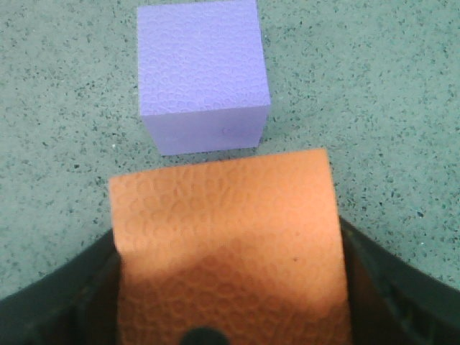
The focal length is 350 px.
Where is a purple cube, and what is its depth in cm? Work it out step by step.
Location: (205, 95)
Edge pixels: (138, 81), (265, 73)
Span in pixels = sqrt((265 - 138)^2 + (81 - 73)^2) = 127 px
True span ≈ 5.9 cm
Depth = focal length * true span / span in pixels = 350 * 5.9 / 127 = 16.3 cm
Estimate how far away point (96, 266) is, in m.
0.082
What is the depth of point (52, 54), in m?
0.237
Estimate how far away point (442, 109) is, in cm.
22.9
